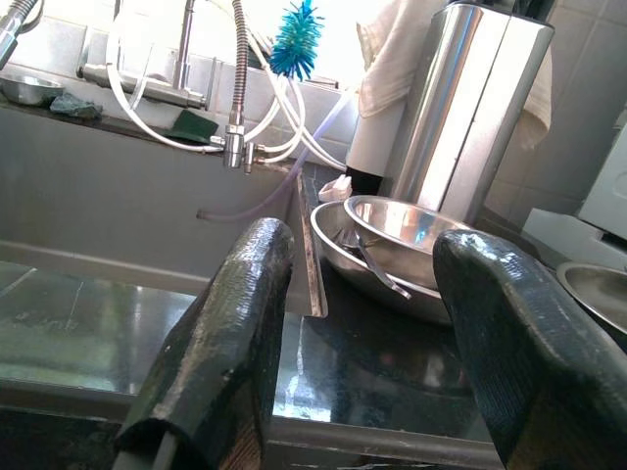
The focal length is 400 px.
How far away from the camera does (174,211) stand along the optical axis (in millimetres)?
626

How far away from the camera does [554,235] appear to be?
0.600 m

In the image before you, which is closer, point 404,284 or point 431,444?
point 431,444

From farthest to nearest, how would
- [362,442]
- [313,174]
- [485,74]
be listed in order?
[313,174], [485,74], [362,442]

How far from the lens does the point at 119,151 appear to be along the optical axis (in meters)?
0.587

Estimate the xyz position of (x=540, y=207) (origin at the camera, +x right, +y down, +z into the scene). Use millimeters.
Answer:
(437, -43, 731)

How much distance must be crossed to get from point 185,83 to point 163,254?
277 millimetres

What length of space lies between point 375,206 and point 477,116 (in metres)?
0.158

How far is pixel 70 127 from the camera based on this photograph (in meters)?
0.569

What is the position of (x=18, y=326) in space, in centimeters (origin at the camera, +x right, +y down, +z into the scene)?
(-12.5, 4.1, 16.3)

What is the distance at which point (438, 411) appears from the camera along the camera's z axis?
181 mm

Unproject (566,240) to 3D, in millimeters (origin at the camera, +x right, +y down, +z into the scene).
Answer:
(384, 16, 575)

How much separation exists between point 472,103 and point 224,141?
289 mm

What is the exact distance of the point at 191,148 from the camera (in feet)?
1.906

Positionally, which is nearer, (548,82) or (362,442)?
(362,442)

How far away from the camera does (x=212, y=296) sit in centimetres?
6.4

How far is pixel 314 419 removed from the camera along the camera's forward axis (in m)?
0.161

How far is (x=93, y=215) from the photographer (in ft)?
2.034

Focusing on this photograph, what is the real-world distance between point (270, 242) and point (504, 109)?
0.402 m

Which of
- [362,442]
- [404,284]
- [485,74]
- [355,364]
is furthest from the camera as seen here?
[485,74]

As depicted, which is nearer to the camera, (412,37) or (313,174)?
(412,37)

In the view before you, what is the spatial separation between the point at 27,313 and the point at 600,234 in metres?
0.644

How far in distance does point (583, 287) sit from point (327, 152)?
1.376 feet
